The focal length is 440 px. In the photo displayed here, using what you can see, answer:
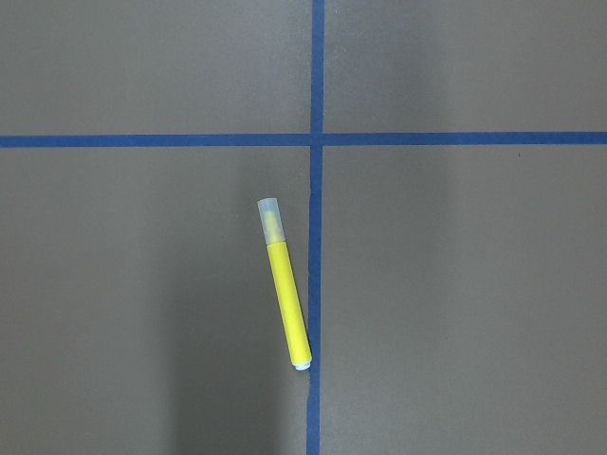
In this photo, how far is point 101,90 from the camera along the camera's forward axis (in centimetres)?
36.9

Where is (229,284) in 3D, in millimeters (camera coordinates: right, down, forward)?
(-60, 48, 354)

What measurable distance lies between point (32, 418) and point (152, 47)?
323 millimetres

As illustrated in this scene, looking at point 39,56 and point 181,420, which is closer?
point 181,420

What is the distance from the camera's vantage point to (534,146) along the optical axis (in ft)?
1.136

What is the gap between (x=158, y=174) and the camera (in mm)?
363

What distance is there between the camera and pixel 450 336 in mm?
341

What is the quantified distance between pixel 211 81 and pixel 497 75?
9.18 inches

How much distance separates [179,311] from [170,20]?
244mm

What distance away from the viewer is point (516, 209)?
1.130ft

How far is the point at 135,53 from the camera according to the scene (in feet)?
1.213

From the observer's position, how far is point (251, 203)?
14.06 inches

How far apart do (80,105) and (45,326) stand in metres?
0.187

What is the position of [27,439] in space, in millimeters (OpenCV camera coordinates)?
(-226, 175, 355)

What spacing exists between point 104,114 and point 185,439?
27.5cm

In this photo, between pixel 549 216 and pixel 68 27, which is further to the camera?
pixel 68 27

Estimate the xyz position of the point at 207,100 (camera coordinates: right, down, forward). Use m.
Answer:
(-0.080, -0.105, 0.364)

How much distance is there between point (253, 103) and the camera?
0.361m

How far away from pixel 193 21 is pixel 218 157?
0.119m

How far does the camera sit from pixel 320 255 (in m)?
0.351

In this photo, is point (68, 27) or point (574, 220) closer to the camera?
point (574, 220)
